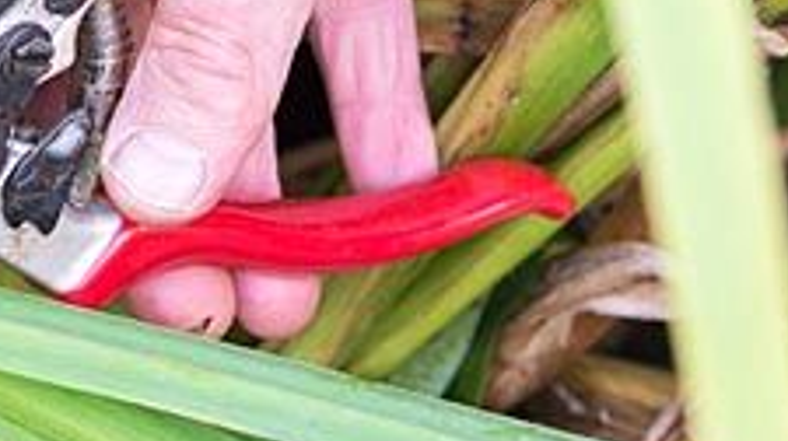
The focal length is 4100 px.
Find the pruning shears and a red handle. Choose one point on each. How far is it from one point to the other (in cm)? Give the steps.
Pruning shears: at (50, 127), depth: about 84.4 cm
Red handle: at (334, 225), depth: about 87.4 cm
Difference in the image plane: about 6.5 cm
Depth difference = 87.4 - 84.4 = 3.0 cm
Total distance = sqrt(difference in the image plane^2 + depth difference^2) = sqrt(6.5^2 + 3.0^2) = 7.2 cm
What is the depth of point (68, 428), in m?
0.799
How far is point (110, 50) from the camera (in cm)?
84.5
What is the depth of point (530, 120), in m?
0.920
